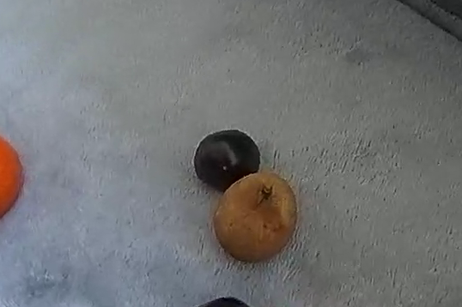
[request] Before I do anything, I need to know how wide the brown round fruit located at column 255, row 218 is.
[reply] Close to 0.030 metres.
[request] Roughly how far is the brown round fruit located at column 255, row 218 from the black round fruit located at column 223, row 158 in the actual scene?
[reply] The distance is about 0.028 metres.
